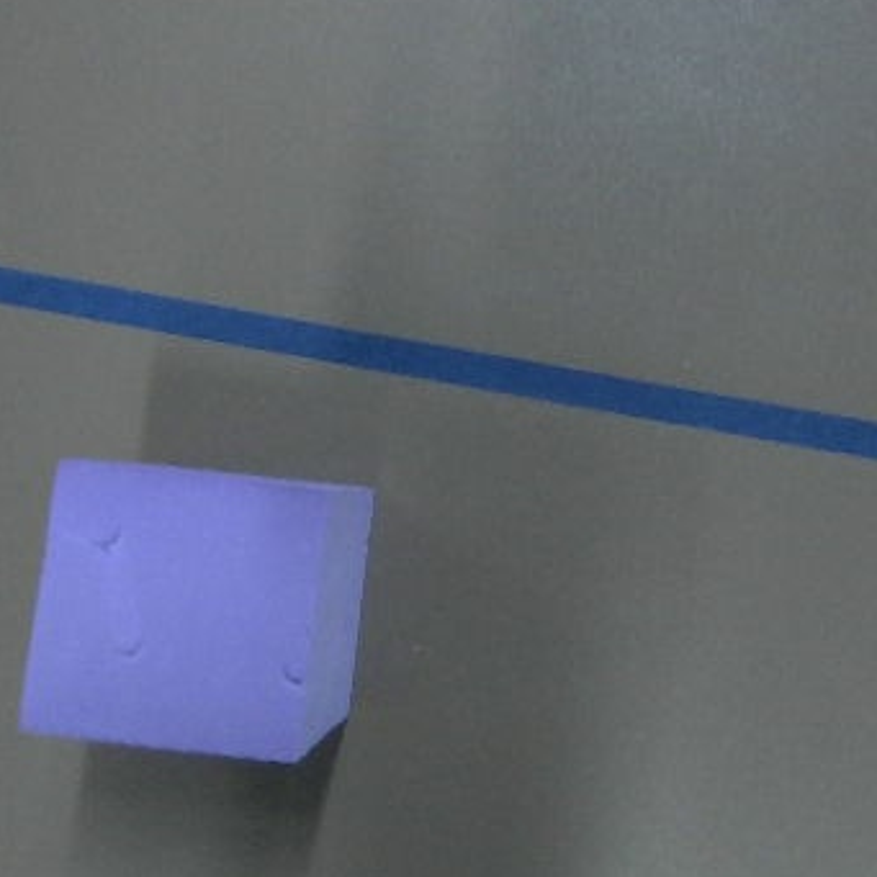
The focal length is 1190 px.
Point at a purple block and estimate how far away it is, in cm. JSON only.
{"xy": [196, 626], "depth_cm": 25.4}
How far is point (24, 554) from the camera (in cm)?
31.7
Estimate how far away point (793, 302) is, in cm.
32.2
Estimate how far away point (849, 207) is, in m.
0.324
